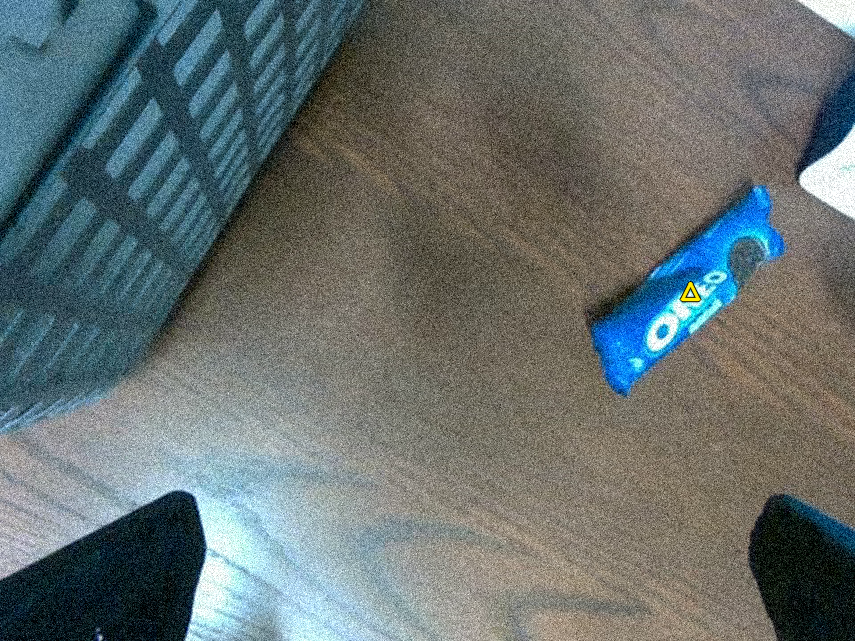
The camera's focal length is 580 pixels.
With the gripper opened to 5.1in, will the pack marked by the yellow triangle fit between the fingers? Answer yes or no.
yes
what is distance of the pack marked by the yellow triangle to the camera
16.2in
